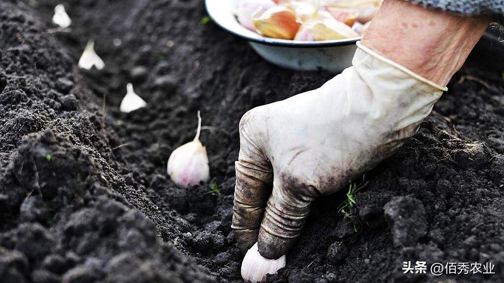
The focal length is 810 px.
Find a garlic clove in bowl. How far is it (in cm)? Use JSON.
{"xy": [277, 23], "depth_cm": 60.5}
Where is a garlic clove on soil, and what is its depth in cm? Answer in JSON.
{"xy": [189, 161], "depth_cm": 59.7}
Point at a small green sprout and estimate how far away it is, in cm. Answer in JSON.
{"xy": [351, 202], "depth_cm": 48.7}
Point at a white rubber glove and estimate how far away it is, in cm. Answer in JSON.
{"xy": [321, 145], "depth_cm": 46.8}
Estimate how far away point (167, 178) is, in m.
0.614
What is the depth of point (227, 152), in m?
0.626
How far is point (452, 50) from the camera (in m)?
0.458
